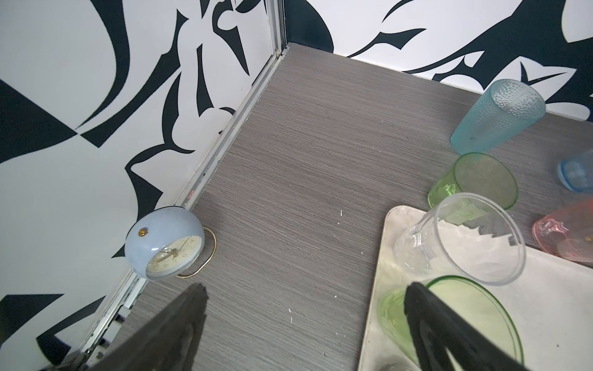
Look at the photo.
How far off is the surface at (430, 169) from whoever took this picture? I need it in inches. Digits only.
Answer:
15.3
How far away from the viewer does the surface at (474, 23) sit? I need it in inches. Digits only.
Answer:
15.5
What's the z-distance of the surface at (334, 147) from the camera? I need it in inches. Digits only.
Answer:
16.2
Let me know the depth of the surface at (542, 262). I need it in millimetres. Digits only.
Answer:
314
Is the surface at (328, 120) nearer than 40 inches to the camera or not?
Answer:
yes
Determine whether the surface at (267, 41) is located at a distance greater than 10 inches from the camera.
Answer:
yes
